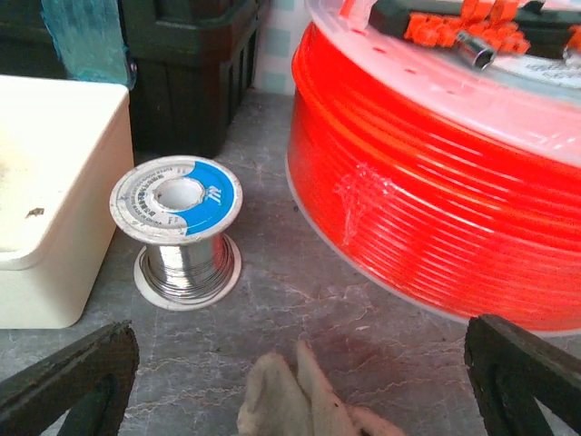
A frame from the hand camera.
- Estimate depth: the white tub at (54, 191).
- The depth is 0.161 metres.
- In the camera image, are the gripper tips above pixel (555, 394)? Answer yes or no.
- Yes.
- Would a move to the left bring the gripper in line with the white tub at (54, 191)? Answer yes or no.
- yes
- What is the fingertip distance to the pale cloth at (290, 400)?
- My estimate: 0.056 metres.
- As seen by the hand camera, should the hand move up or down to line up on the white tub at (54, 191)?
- Move up in the image.
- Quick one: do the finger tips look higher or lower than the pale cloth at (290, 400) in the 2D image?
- In the 2D image, the finger tips appear higher than the pale cloth at (290, 400).
